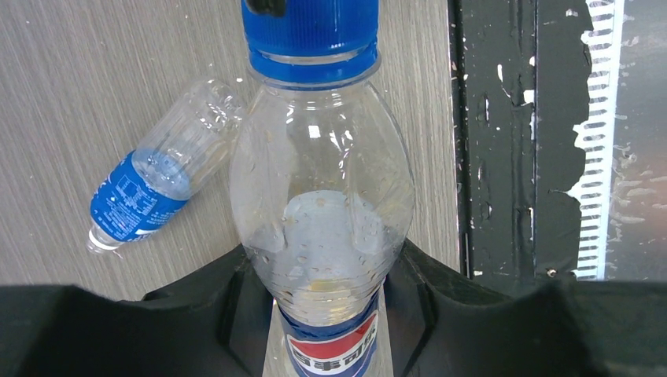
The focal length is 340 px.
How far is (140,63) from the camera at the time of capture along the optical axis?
31.6 centimetres

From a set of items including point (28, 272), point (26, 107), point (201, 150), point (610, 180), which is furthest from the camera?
point (28, 272)

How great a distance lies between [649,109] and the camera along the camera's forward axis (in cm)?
29.2

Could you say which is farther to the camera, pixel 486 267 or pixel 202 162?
pixel 486 267

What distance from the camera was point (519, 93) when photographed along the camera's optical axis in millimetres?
298

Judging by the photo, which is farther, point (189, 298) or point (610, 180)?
point (610, 180)

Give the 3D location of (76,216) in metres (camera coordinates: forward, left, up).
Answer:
(0.367, 0.280, -0.030)

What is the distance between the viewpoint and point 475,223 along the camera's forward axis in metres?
0.336

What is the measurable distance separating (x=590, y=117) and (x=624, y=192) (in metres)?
0.081

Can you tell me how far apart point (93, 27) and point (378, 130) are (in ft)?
1.143

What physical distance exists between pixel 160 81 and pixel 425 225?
11.48 inches

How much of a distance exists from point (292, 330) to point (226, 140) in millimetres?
205

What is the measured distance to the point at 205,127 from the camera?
27.1cm

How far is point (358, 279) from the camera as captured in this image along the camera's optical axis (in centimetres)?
9.6

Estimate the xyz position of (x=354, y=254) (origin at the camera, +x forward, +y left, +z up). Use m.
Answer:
(0.091, -0.006, -0.017)

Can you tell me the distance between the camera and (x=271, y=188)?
8.5 centimetres

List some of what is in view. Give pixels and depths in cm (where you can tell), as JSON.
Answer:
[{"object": "clear Pepsi bottle", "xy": [318, 204]}, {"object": "small blue-labelled bottle", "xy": [157, 188], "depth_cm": 29.0}]

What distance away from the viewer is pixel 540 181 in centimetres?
31.6
